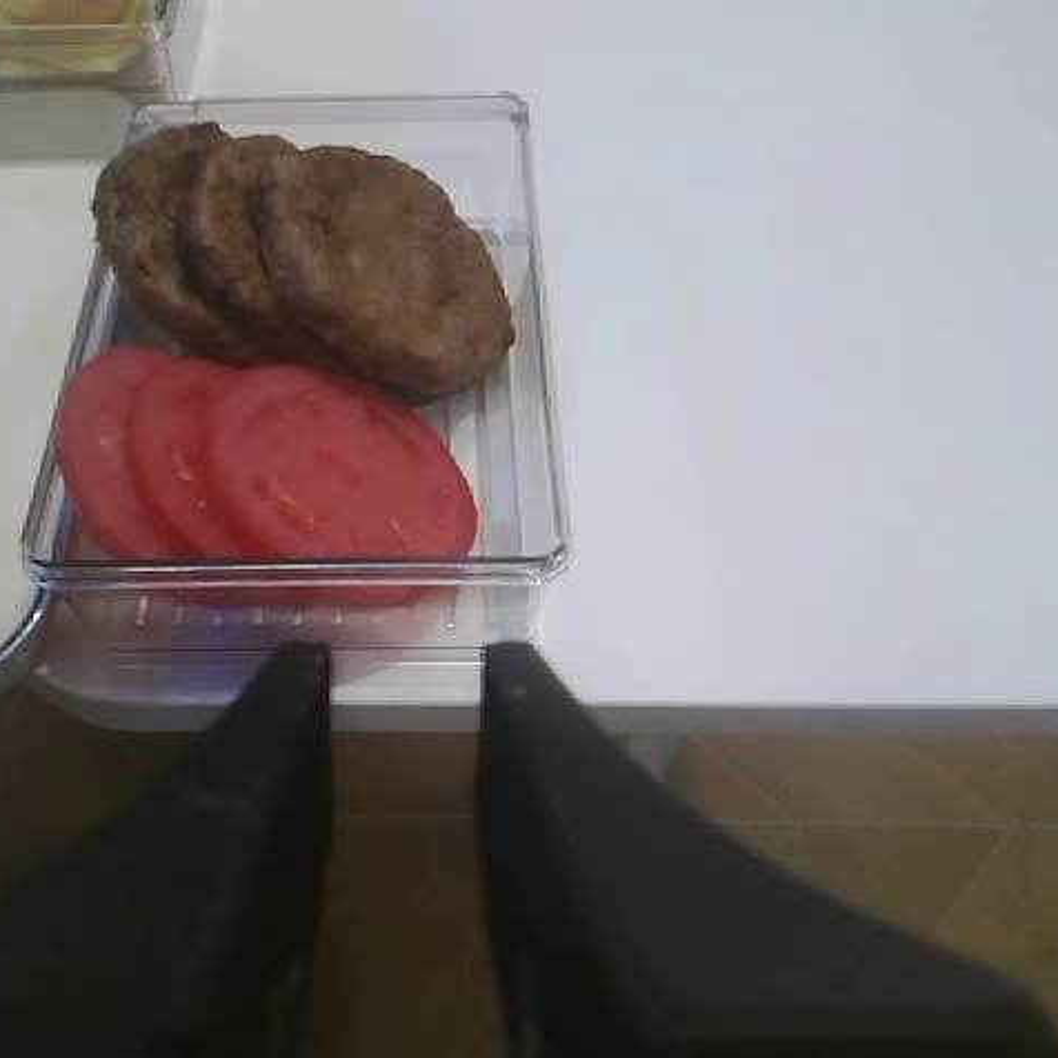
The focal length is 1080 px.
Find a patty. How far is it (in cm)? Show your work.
Pixel: (374, 265)
Endpoints: (272, 158), (486, 372)
Size in the image = √((486 − 272)² + (372 − 158)²) = 303 px
Real size ≈ 9.0 cm
Distance from the camera = focal length × real size / size in the image = 1080 × 9.0 / 303 = 32.1 cm
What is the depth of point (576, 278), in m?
0.385
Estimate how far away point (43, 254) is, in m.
0.399
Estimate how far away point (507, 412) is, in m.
0.344
